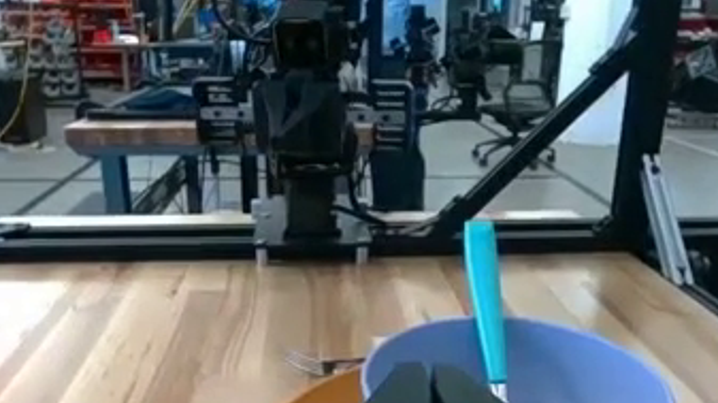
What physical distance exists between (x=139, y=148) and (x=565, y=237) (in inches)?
49.75

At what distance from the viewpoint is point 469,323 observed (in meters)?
0.392

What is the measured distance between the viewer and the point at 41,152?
492.5 centimetres

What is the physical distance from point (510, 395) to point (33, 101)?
5.008m

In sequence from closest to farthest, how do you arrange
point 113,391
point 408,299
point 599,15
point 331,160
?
point 113,391 < point 408,299 < point 331,160 < point 599,15

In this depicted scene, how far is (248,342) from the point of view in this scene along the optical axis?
55.3 centimetres

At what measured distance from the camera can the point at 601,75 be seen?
2.414 feet

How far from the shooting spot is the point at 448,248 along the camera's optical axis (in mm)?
776

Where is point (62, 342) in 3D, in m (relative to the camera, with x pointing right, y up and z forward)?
(-0.239, -0.114, 0.552)

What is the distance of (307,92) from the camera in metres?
0.647

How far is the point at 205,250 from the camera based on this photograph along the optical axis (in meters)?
0.762

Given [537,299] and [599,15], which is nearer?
[537,299]

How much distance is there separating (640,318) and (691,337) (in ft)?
0.163

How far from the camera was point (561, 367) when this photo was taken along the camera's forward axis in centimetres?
38.6

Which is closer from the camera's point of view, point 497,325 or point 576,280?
point 497,325

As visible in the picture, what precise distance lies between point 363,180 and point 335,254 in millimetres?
97

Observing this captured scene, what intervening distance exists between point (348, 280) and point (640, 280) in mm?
298

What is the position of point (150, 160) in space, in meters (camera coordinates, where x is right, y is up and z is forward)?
(-0.628, 0.117, 2.121)

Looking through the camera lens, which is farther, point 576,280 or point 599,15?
point 599,15

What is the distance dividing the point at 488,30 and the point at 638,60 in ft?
13.118

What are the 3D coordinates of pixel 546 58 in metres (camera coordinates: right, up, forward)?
(1.215, 0.912, 4.552)

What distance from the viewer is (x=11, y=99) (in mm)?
4793

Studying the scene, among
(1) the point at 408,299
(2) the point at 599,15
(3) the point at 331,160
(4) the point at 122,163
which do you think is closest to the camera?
(1) the point at 408,299
